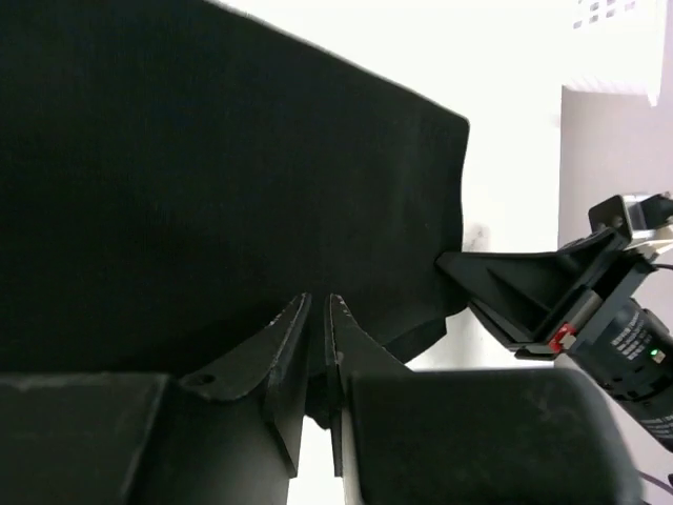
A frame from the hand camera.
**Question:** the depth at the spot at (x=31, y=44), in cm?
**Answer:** It's 10.9 cm away.

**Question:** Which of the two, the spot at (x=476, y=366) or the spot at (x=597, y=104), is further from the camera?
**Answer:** The spot at (x=597, y=104) is farther.

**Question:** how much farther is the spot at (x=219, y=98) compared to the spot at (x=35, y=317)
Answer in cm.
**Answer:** Looks like 3.8 cm.

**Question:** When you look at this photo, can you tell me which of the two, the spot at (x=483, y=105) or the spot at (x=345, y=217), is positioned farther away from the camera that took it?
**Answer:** I'd go with the spot at (x=483, y=105).

